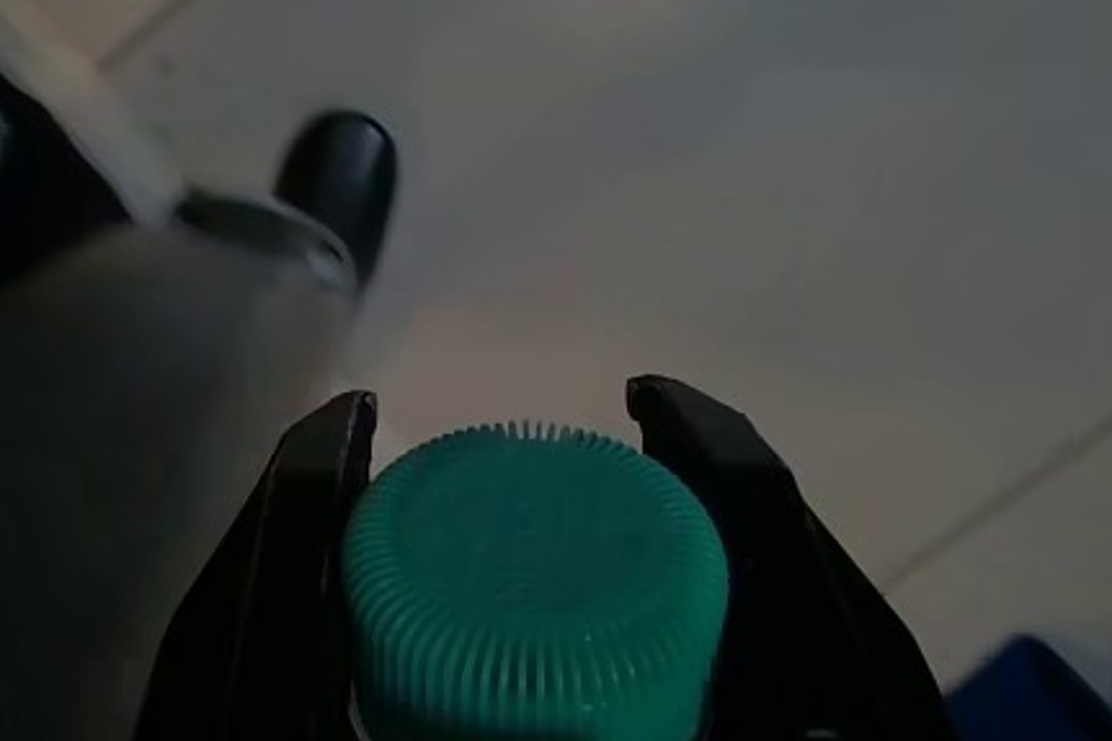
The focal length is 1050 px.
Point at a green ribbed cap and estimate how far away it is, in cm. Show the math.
Position in the image: (535, 626)
Endpoints: (346, 602), (713, 660)
Span in pixels = √((713 - 346)² + (660 - 602)²) = 372 px
True span ≈ 2.5 cm
Distance from the camera = focal length · true span / span in pixels = 1050 · 2.5 / 372 = 7.1 cm
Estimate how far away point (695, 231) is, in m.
0.621
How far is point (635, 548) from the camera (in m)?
0.074
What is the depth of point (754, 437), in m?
0.092
